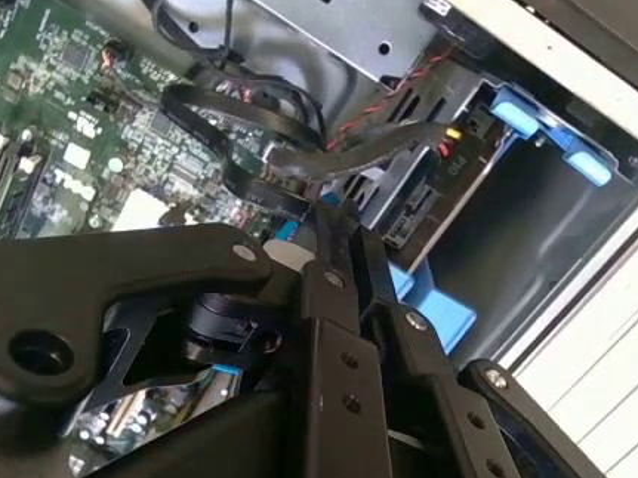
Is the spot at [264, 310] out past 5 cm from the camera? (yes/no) Yes.
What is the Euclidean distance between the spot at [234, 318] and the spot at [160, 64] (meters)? Looks like 0.264 m.
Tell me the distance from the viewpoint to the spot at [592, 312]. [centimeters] The camera is 38.9 cm from the spot at [592, 312].
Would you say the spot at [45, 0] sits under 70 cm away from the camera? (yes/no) Yes.
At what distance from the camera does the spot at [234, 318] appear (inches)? The spot at [234, 318] sits about 4.3 in away.
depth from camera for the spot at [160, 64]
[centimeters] It's about 33.7 cm away.
